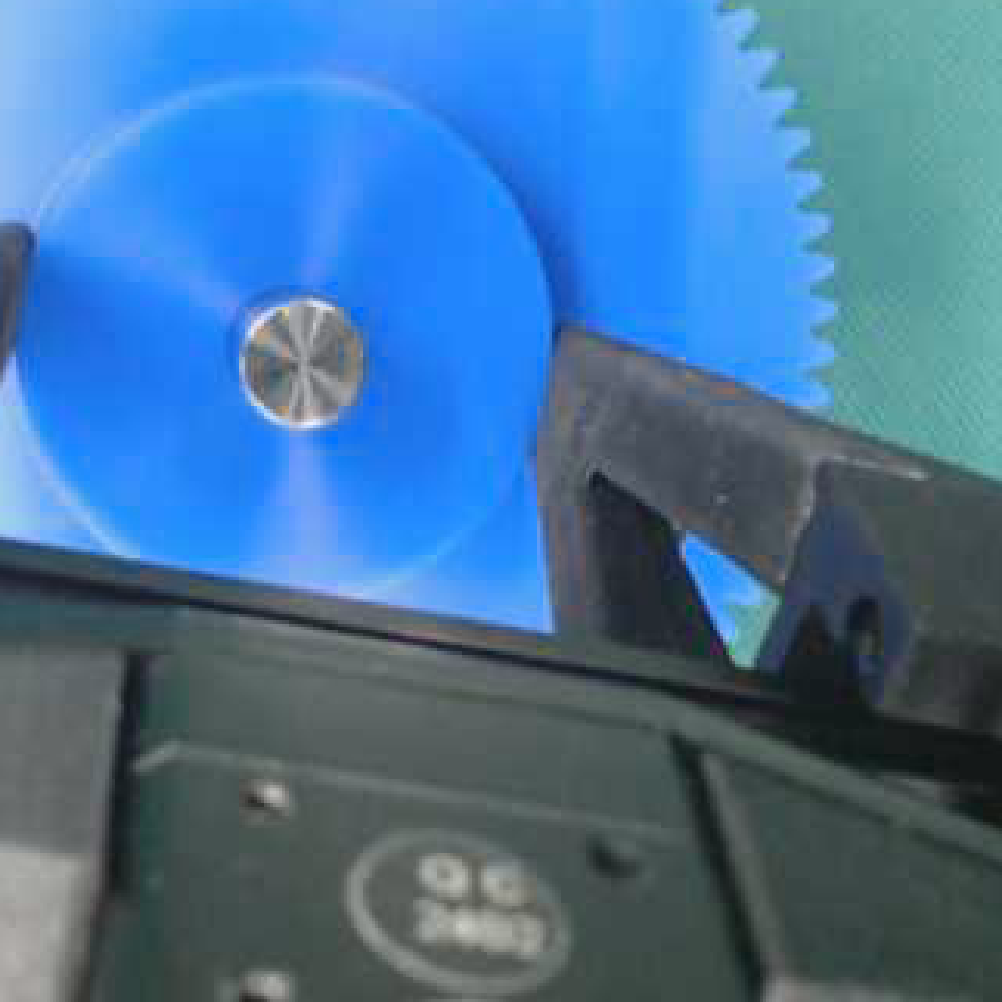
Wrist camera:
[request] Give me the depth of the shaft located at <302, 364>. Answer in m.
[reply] 0.181m.
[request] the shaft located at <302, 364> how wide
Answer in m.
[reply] 0.011m.
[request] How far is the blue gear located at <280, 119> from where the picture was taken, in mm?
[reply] 178mm.
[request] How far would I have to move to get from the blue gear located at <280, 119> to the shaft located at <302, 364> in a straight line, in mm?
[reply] 22mm.
